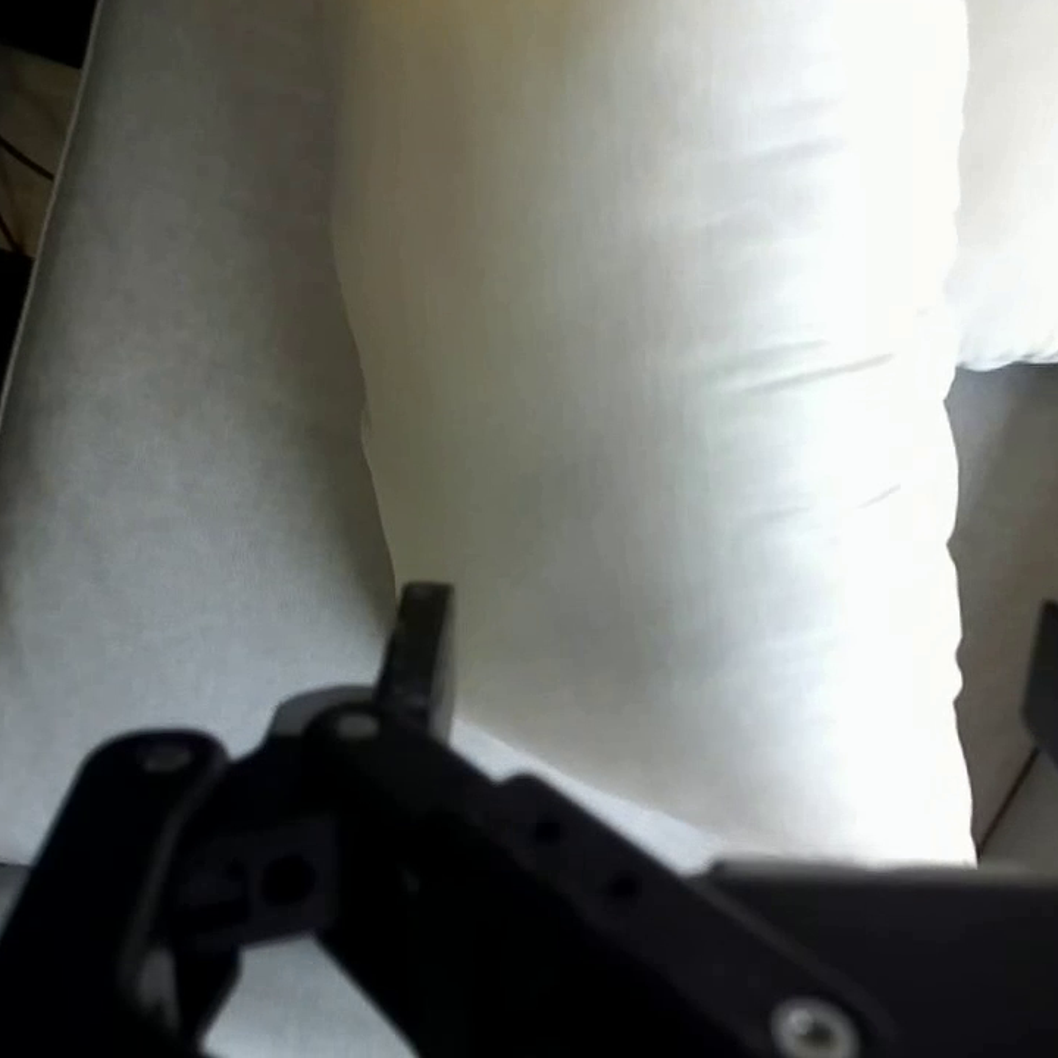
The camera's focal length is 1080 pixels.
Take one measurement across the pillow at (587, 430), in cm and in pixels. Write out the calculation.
True span ≈ 22.3 cm
Edges: (366, 433), (947, 427)
Span in pixels = √((947 - 366)² + (433 - 427)²) = 581 px
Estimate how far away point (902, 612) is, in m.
0.36
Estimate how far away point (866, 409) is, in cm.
34.0
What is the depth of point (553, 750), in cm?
46.2
